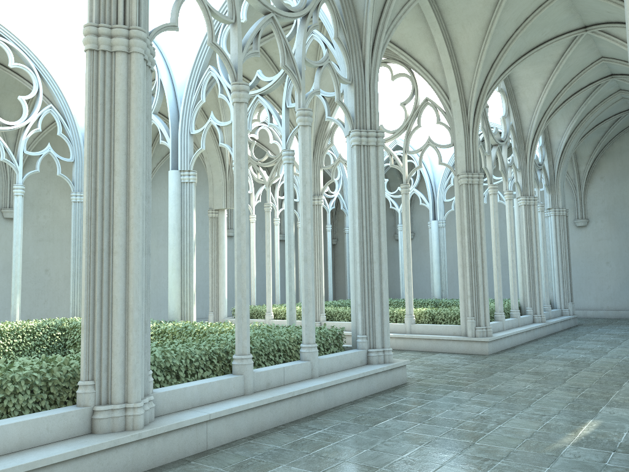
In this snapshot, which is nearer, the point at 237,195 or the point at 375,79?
the point at 237,195

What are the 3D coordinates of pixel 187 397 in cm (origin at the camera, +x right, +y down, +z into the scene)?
(-131, 166, 560)

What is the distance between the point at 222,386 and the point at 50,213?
45.8ft

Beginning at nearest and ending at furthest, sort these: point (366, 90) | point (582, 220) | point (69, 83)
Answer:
point (366, 90) < point (69, 83) < point (582, 220)

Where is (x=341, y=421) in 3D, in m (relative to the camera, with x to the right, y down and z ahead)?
(0.31, 2.17, 6.40)

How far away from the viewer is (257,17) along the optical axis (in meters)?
11.8

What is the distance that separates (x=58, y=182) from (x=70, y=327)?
7.47 metres

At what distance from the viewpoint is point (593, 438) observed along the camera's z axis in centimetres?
549

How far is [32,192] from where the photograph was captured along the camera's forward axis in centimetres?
1712

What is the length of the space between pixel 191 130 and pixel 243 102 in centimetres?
530

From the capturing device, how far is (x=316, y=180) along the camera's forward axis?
15.3m

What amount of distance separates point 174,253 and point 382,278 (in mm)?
4828

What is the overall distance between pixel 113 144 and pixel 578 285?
72.3 feet

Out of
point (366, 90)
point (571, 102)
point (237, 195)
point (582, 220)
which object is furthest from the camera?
point (582, 220)

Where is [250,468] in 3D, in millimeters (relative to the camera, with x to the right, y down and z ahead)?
(-563, 2052, 4821)

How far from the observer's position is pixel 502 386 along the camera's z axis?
830 centimetres

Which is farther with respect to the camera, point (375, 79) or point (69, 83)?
point (69, 83)

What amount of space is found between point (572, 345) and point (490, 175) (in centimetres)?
464

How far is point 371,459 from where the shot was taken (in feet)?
16.4

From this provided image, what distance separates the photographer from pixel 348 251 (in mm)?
23756

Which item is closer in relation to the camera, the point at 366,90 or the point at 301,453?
the point at 301,453

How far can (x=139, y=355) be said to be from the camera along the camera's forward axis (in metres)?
4.93

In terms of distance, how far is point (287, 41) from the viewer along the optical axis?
7.52m
